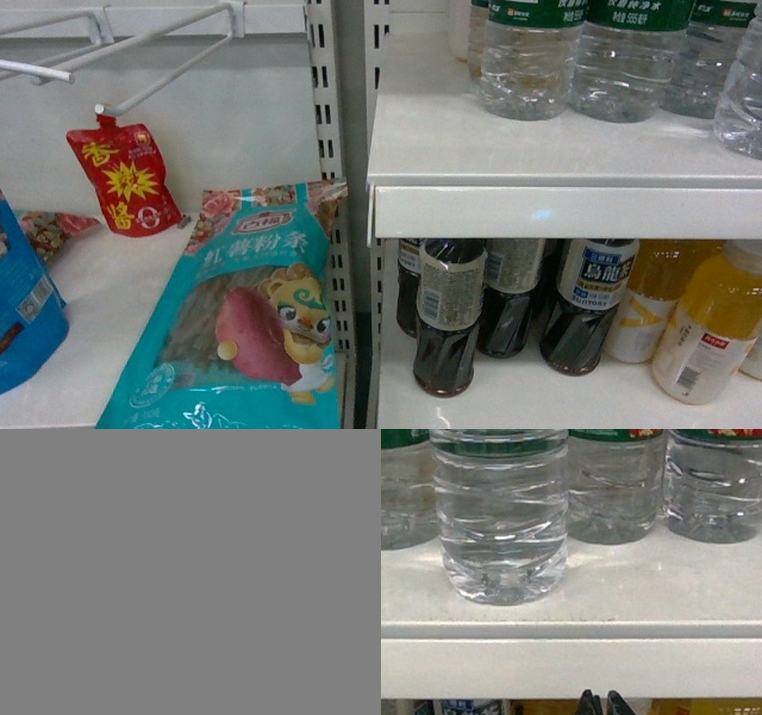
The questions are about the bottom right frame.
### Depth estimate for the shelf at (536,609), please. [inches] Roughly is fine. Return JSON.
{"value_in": 11}

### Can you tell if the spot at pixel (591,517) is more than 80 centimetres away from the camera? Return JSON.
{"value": false}

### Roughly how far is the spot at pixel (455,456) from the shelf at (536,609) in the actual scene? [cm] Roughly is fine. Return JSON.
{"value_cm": 8}

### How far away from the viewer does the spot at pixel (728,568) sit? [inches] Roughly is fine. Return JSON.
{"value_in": 12}

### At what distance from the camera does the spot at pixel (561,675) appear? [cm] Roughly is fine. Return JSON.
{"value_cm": 26}

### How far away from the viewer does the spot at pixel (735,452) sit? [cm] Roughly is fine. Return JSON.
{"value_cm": 31}

